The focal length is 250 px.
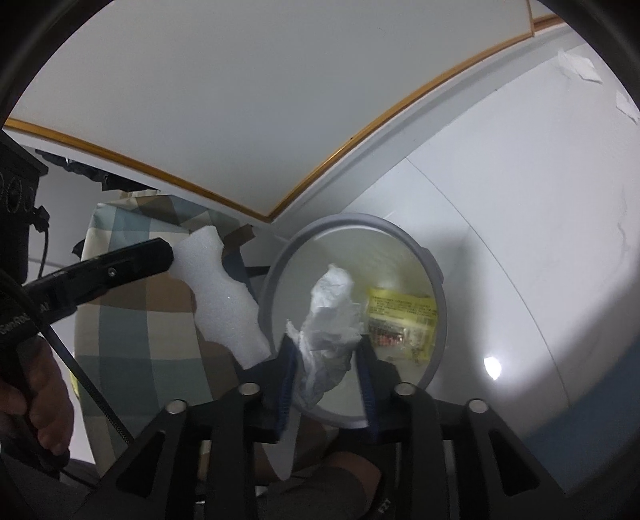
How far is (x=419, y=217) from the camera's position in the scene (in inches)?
16.49

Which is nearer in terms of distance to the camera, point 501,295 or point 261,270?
point 501,295

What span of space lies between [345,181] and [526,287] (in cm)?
37.1

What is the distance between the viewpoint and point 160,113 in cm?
19.0

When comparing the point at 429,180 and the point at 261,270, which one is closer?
the point at 429,180

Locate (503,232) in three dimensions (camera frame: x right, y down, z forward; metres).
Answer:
(0.295, -0.075, 0.329)

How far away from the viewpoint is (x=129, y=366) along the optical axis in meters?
0.185

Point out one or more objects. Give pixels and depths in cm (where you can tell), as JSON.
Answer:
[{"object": "white foam strip", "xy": [223, 296]}, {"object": "grey trash bin", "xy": [433, 280], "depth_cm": 17.3}]

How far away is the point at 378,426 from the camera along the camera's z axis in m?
0.065

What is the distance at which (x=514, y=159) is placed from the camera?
0.317 m

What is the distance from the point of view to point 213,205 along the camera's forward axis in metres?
0.350

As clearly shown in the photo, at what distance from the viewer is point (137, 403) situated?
0.167 metres

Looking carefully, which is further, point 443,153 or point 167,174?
point 443,153

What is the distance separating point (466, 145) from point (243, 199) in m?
0.429

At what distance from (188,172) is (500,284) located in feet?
1.646

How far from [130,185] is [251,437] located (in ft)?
1.687

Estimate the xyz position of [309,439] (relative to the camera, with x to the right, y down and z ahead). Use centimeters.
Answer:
(-2.4, 22.6, 29.2)

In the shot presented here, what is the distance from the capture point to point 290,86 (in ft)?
0.797
